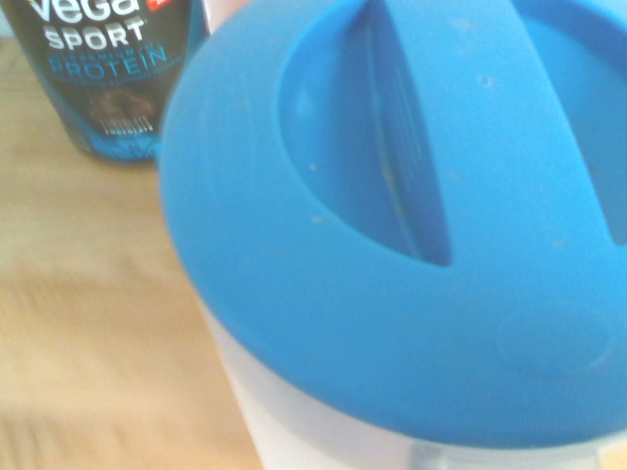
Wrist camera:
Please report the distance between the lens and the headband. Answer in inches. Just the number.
no headband in view
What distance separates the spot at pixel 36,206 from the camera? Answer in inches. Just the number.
18.6
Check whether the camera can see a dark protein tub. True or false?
true
